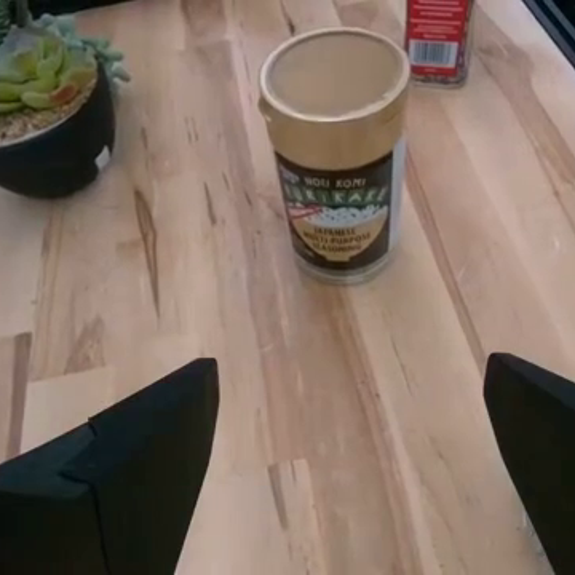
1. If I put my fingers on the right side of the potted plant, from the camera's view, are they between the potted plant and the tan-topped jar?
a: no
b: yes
b: yes
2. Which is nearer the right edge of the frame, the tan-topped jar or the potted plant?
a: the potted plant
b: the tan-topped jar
b: the tan-topped jar
